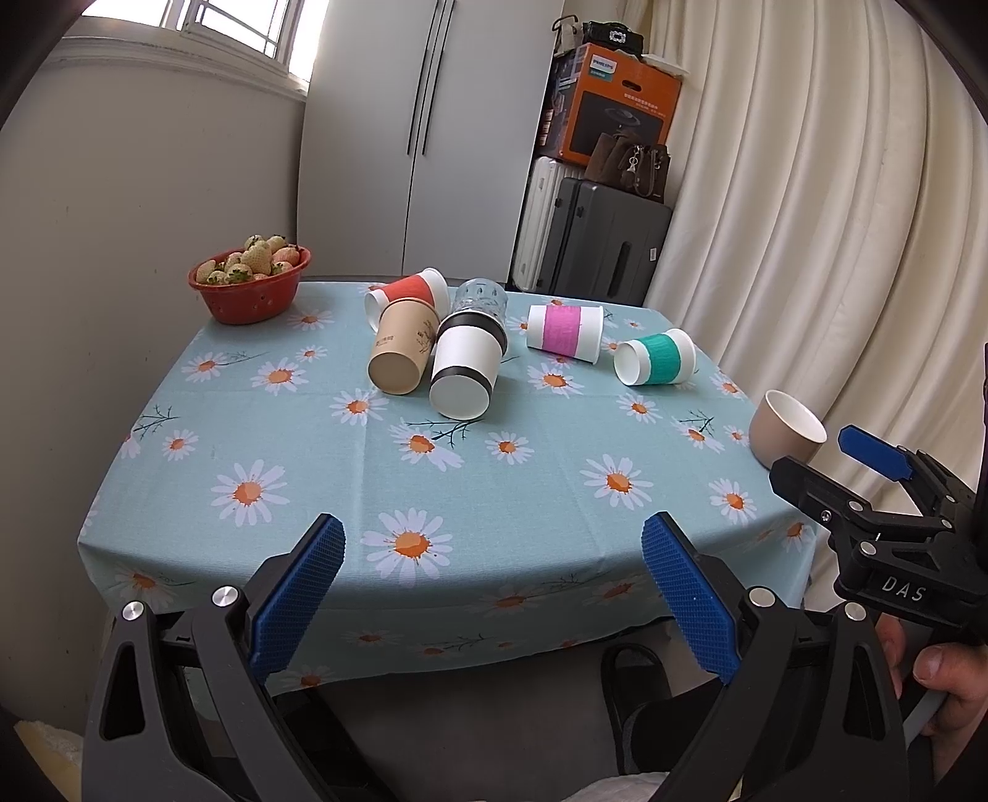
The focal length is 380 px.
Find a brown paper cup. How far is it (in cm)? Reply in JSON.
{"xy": [406, 335], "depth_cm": 35.0}
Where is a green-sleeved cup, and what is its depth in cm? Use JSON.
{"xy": [656, 358], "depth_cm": 42.8}
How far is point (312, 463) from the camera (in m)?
0.279
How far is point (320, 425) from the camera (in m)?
0.313
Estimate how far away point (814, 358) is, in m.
0.679
